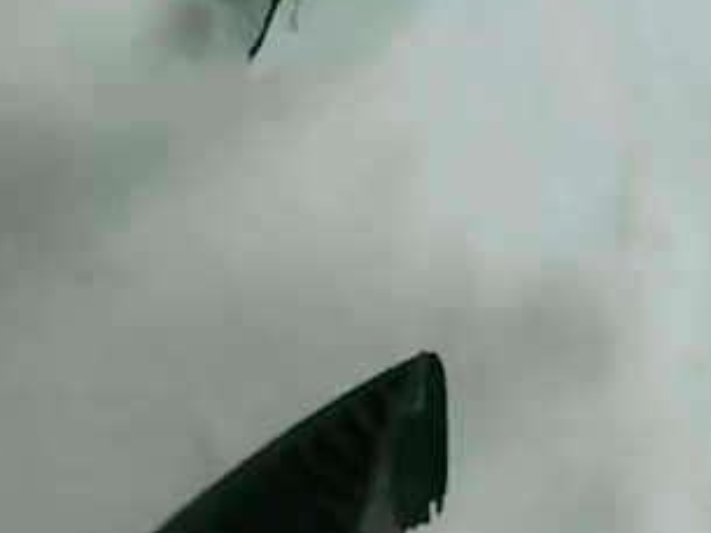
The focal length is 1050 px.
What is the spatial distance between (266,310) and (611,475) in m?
0.058

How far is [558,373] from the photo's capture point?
0.160 metres

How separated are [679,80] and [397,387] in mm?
75

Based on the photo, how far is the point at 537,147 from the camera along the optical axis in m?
0.165

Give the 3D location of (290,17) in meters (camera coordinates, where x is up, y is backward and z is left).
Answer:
(0.040, -0.170, 0.010)

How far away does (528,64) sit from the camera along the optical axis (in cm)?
16.7

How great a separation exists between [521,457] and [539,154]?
1.87 inches

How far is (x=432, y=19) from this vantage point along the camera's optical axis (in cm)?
16.8

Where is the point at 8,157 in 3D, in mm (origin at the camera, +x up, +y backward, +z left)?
(17, -169, 52)

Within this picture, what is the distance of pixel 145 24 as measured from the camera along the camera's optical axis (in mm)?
171

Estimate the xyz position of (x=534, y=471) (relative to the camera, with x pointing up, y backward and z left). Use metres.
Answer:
(-0.031, -0.158, -0.027)

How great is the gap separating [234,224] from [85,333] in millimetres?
27

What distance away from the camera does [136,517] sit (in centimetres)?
16.2

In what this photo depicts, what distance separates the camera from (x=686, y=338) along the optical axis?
0.159 m

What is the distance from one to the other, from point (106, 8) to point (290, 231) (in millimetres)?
45

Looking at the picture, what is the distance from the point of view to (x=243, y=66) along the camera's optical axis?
0.555ft

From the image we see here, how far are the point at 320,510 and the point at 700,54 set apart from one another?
102 millimetres

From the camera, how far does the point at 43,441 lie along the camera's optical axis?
0.538ft
